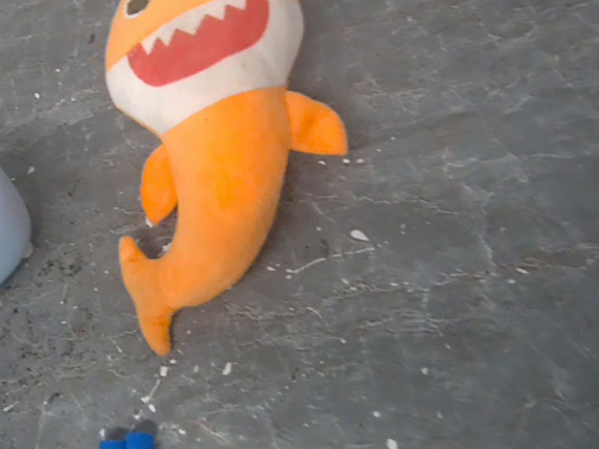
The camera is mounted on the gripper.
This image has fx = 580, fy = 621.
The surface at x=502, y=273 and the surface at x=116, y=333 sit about 20.7 cm from each other.
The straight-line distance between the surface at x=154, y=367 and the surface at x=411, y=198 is 17.0 cm.
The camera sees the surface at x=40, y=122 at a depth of 41.9 cm.
